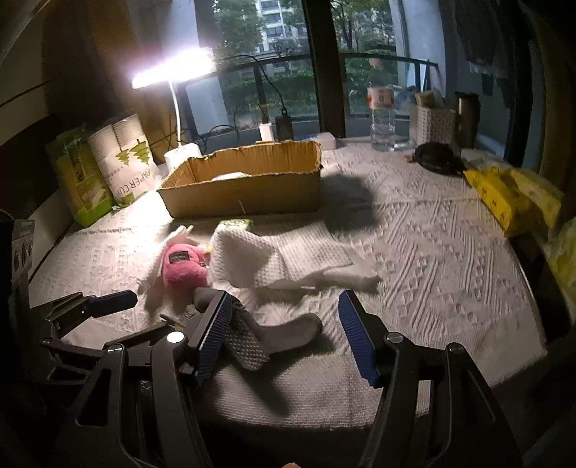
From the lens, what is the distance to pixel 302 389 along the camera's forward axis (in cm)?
14.0

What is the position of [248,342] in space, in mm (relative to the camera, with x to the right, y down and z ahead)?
(-28, 83, 157)

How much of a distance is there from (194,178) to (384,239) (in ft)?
1.232

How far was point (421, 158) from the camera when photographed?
1.148ft

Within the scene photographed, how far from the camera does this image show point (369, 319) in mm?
88

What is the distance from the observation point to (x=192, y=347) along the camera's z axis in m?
0.071

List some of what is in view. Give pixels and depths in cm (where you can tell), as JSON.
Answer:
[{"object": "lamp", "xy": [176, 72], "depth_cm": 29.5}, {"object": "water bottle", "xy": [381, 115]}, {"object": "pink plush", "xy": [181, 266], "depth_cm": 22.5}, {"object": "basket", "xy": [432, 126], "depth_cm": 37.4}, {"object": "cardboard box", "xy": [244, 183], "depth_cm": 28.7}, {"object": "green pack", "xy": [77, 179]}]

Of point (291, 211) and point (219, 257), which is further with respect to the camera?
point (291, 211)

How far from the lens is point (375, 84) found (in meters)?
0.365

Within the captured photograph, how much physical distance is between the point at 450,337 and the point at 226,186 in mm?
316

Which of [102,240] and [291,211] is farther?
[102,240]

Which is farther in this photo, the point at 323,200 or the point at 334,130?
the point at 334,130

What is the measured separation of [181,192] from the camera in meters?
0.311

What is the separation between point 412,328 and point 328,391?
0.090 meters

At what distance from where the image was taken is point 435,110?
1.151 ft

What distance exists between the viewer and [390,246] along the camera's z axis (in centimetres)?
23.8

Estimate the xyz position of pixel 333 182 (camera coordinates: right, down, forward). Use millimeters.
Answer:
(84, -91, 368)

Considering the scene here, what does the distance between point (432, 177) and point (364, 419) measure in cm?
39.8
